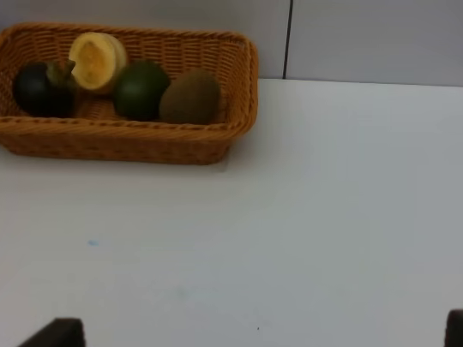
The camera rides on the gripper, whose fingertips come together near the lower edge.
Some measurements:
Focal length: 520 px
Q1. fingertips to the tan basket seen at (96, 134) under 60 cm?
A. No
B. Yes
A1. B. Yes

